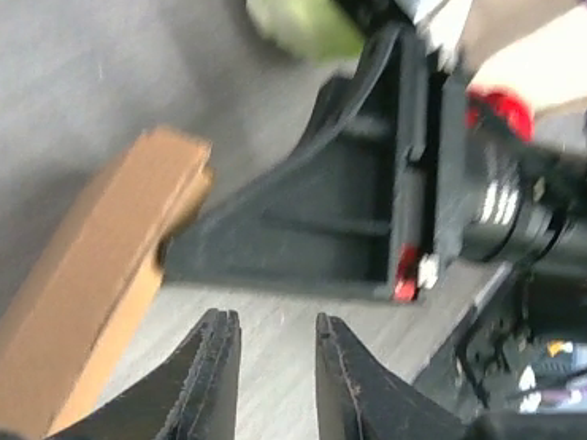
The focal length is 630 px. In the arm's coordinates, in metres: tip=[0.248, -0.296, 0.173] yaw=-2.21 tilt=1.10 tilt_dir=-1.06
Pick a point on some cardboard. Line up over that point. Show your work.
Cardboard: at (42, 370)
Spot straight below the gripper: (129, 313)
Error right in the picture ≈ -0.028 m
Error up in the picture ≈ -0.018 m
Picture right, in the arm's axes = (cos(yaw), sin(yaw)) = (cos(-2.21), sin(-2.21)) = (-0.597, -0.803)
Picture up, in the arm's axes = (-sin(yaw), cos(yaw)) = (0.803, -0.597)
Move = error right · picture right + error up · picture up = -0.028 · (-0.597, -0.803) + (-0.018) · (0.803, -0.597) = (0.002, 0.033) m
Target = tip + move = (0.248, -0.296) + (0.002, 0.033) = (0.250, -0.263) m
Length of the move = √(0.002² + 0.033²) = 0.033 m
Lined up before the move (within 0.02 m)? 0.033 ≥ 0.02, so no
